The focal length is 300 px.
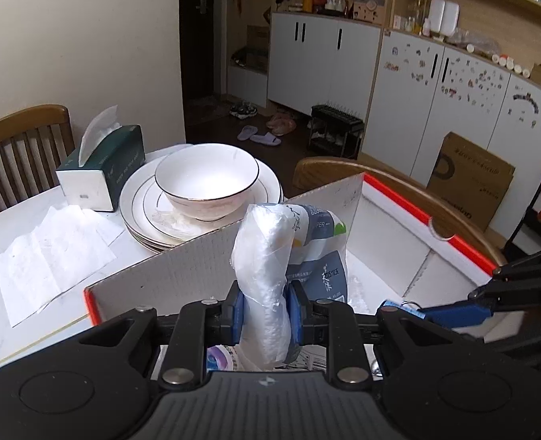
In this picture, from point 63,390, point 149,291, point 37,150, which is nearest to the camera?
point 63,390

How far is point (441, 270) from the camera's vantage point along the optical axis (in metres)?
0.251

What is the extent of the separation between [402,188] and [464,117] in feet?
4.412

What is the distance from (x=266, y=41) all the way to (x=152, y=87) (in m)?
1.596

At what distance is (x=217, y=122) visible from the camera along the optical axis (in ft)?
8.031

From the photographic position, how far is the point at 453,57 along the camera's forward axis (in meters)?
1.225

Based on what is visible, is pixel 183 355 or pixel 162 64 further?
pixel 162 64

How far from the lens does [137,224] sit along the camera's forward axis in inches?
12.45

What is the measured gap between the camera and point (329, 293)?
0.191 metres

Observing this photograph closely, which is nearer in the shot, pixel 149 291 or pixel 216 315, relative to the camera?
pixel 216 315

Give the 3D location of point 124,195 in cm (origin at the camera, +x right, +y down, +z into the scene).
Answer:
(-18.1, -3.0, 33.8)

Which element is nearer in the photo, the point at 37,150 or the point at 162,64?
the point at 37,150

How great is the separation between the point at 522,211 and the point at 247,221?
179.5 cm

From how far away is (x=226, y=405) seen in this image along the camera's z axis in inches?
1.97

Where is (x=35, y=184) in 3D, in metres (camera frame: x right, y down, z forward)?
(-0.884, -0.132, 0.861)

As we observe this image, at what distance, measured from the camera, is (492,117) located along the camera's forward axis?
3.923ft

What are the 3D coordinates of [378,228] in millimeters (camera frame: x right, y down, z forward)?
(116, 10, 308)

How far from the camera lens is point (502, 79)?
3.498 feet

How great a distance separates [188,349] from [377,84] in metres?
1.957

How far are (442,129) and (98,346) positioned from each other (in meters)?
1.829

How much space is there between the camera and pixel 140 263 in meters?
0.190

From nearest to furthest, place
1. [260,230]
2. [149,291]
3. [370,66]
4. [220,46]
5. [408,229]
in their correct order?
1. [260,230]
2. [149,291]
3. [408,229]
4. [370,66]
5. [220,46]

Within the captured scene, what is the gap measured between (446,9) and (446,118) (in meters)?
0.770
